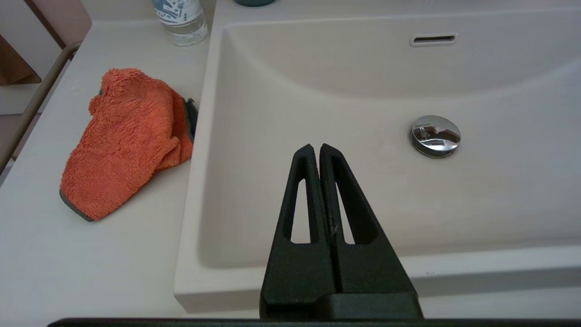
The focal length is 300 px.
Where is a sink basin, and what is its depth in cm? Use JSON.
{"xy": [317, 104], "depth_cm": 45.8}
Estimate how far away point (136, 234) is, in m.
0.294
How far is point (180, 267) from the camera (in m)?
0.219
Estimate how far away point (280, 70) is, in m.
0.438
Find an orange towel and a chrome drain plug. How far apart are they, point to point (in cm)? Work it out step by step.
Orange towel: pixel (120, 141), depth ≈ 29.3 cm
Chrome drain plug: pixel (435, 135), depth ≈ 41.8 cm
Difference across the image ≈ 37.3 cm
Depth difference = 41.8 - 29.3 = 12.5 cm
Straight-line distance = sqrt(difference across the image^2 + depth difference^2) = sqrt(37.3^2 + 12.5^2) = 39.3 cm
